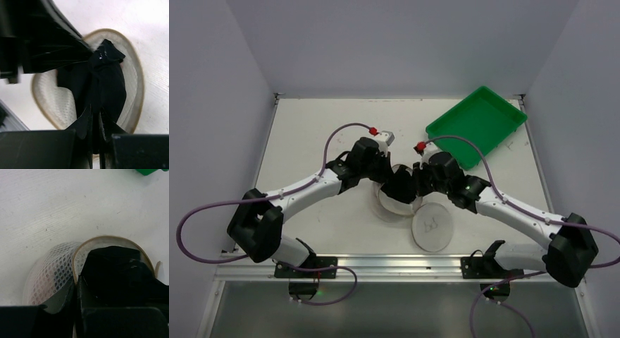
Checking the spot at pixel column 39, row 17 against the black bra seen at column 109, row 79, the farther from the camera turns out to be the black bra seen at column 109, row 79.
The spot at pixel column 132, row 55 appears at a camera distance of 26.7 centimetres.
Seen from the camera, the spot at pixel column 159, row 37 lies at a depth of 24.9 centimetres.
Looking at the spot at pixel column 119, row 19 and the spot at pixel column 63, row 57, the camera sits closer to the spot at pixel column 63, row 57.
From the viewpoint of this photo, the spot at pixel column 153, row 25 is 25.6 centimetres away.
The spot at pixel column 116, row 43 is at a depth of 28.2 centimetres.
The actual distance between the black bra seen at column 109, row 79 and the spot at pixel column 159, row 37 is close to 17.6 centimetres.
